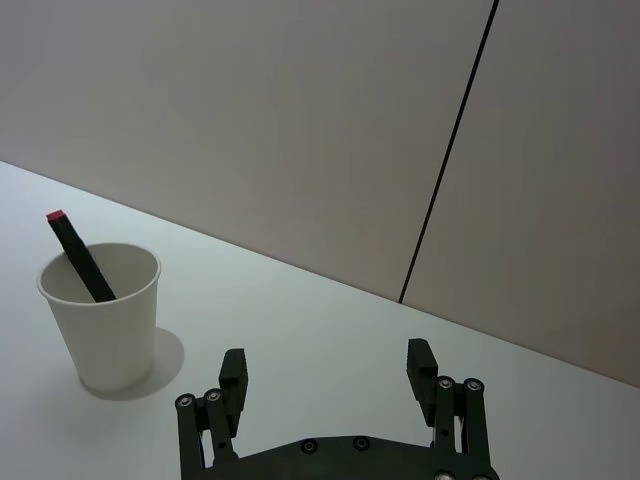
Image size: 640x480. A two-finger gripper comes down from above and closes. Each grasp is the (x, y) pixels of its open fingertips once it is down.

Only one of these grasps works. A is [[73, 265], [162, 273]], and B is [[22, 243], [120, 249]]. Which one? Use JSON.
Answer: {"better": "B", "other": "finger_hits_object"}

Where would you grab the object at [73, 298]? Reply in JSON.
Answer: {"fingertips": [[36, 320], [157, 320]]}

